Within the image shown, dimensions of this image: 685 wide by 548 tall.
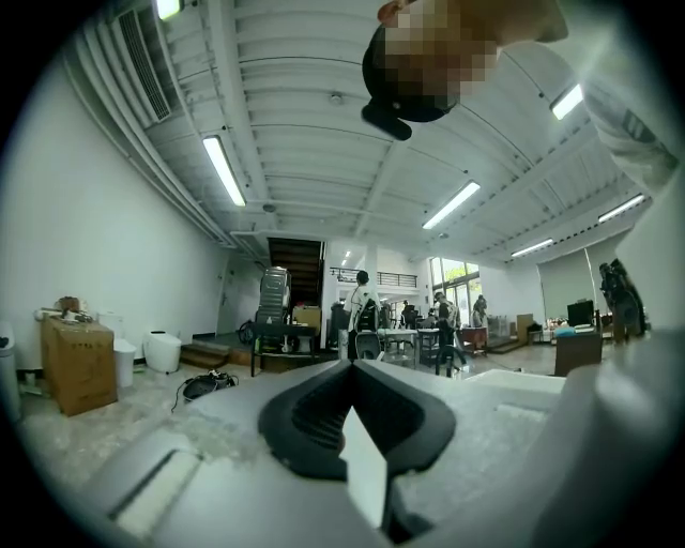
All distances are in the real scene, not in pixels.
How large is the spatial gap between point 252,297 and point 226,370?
10.655 feet

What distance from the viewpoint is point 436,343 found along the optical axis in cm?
301.2

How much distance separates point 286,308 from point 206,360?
5.668ft

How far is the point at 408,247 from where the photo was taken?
3.650 m

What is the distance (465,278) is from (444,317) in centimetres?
402.1

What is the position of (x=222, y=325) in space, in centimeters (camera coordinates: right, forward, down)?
(-324.2, 351.8, 129.7)

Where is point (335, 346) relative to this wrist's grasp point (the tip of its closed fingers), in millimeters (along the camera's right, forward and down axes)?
(-216, 2925, 1329)

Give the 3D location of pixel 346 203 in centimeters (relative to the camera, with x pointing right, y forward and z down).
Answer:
(0.3, 261.8, -124.3)

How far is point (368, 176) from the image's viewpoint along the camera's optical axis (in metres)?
2.006

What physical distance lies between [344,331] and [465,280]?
5.650 meters

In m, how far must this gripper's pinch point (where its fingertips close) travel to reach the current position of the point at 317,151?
2.220

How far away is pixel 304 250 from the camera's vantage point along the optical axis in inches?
149.00

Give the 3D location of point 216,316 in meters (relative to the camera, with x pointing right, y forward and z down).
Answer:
(-3.210, 3.321, 0.992)

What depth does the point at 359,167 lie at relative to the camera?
6.135 ft

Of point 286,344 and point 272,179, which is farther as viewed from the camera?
point 286,344

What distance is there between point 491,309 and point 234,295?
28.082 feet

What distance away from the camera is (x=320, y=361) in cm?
259.4

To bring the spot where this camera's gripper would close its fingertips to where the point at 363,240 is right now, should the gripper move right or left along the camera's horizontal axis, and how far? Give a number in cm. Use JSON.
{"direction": "right", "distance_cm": 36.7}

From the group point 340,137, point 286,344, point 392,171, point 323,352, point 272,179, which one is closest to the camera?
point 340,137

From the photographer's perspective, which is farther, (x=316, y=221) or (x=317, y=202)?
(x=316, y=221)

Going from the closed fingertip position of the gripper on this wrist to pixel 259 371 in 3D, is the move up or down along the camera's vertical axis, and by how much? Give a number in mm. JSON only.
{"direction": "down", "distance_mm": 1505}

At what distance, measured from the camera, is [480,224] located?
266.0cm

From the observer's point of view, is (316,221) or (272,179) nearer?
(272,179)

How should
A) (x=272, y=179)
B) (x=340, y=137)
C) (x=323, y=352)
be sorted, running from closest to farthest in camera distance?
1. (x=340, y=137)
2. (x=272, y=179)
3. (x=323, y=352)

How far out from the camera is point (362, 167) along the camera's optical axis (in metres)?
1.868

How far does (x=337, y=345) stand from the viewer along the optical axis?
9.883 ft

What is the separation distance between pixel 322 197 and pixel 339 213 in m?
0.500
